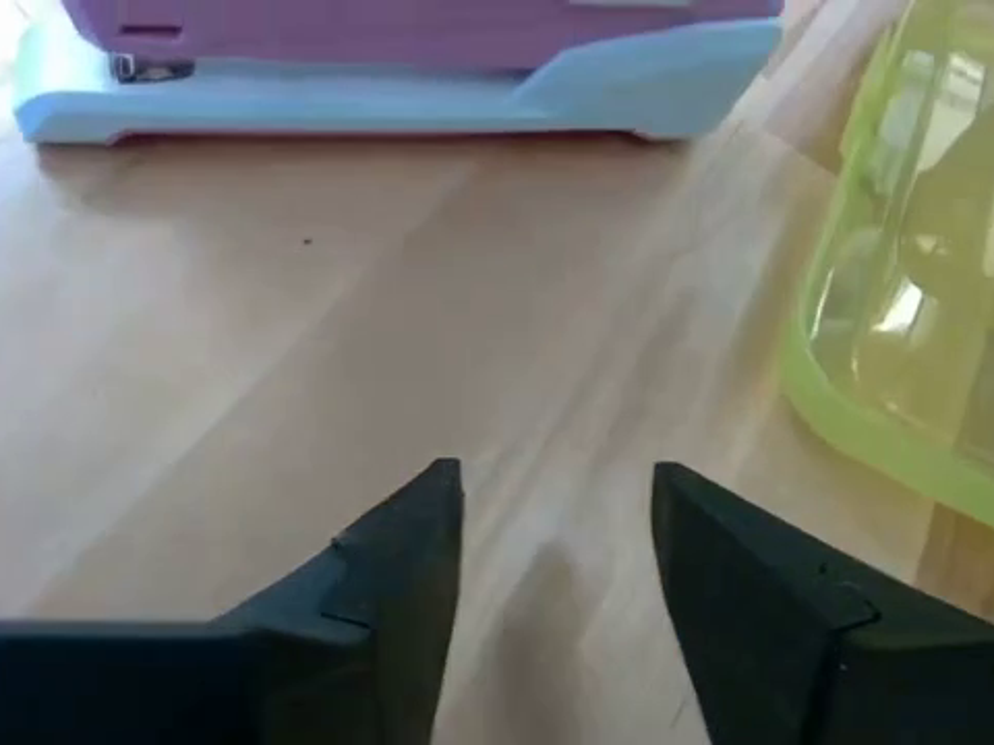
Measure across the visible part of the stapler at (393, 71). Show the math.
Real size ≈ 16.5 cm
Endpoints: (15, 71), (758, 71)
Size in pixels = 758 - 15 = 743 px
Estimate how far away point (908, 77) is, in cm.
22.6
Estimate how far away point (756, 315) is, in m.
0.164
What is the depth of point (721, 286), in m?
0.165
